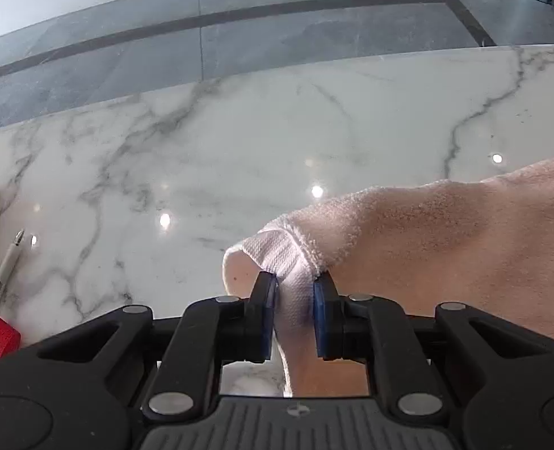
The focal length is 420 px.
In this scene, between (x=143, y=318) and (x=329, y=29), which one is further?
(x=329, y=29)

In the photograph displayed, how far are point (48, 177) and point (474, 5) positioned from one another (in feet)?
4.062

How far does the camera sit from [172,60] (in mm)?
967

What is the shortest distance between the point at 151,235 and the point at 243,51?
800 millimetres

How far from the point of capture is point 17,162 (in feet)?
1.070

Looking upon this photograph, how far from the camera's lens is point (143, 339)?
88 mm

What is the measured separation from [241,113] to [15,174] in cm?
20.8

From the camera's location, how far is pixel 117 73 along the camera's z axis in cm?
95.9

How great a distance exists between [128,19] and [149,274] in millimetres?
1072

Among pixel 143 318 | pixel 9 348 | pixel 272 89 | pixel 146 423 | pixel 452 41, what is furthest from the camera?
pixel 452 41

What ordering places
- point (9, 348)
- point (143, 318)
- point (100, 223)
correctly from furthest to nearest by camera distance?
point (100, 223) > point (9, 348) > point (143, 318)

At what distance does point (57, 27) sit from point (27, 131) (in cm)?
101.9

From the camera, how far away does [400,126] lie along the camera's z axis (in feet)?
1.054

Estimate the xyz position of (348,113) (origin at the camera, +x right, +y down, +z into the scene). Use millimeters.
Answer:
(57, -89, 330)

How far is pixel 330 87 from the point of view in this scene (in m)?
0.346

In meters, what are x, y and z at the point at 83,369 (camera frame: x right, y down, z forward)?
(-0.035, 0.027, 0.069)

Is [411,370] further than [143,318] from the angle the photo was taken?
No

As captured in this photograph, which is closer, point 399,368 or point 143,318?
point 399,368

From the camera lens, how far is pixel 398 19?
3.315ft

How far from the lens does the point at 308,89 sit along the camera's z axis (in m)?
0.345

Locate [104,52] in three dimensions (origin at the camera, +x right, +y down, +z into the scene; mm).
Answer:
(-470, -452, 1008)

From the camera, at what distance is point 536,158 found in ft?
0.984

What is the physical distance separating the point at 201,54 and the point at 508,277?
920 mm
